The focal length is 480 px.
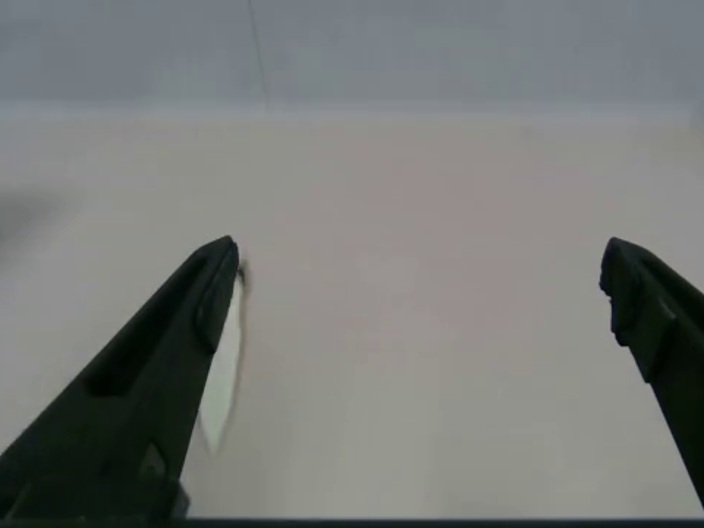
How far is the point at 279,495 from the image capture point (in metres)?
0.306

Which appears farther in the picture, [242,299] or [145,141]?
[145,141]

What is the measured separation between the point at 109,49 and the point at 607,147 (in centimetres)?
67.5

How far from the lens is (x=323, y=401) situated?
352 millimetres

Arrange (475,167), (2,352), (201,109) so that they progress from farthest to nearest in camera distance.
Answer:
1. (201,109)
2. (475,167)
3. (2,352)

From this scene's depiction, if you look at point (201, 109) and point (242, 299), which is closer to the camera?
point (242, 299)

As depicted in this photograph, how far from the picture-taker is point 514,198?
51.5cm

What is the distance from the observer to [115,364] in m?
0.083

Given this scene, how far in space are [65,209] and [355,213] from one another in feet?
1.048

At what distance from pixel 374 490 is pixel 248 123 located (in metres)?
0.522

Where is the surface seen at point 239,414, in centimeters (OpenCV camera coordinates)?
(-8.0, 10.7, 34.9)

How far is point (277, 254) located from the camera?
1.543ft

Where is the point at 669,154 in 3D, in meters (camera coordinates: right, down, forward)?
(0.394, -0.136, 0.564)

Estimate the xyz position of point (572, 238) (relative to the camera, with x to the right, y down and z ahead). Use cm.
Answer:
(22.0, -2.6, 46.3)

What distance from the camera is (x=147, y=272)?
1.524 ft

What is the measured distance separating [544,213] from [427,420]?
0.902 ft

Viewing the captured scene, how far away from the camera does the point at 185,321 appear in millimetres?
94

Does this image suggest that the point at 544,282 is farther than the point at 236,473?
Yes

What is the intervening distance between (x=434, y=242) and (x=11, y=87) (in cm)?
65.9

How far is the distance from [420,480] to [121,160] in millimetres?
532

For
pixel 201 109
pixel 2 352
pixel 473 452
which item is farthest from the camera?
pixel 201 109

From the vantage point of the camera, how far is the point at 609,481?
0.958 ft

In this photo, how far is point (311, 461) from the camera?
0.320m
